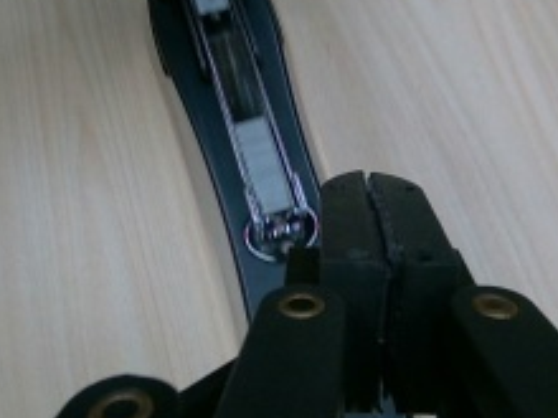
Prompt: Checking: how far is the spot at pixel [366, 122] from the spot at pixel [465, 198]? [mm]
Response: 53

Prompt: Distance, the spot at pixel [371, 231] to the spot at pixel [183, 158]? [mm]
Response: 161

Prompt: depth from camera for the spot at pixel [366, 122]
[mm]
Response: 237

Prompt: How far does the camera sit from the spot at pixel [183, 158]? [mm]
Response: 236

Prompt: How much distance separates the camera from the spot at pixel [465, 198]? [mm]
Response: 227

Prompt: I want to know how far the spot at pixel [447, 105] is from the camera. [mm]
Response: 238

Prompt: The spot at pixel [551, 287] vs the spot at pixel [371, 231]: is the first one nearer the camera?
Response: nope

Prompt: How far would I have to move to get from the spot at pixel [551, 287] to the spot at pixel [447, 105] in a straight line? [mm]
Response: 88

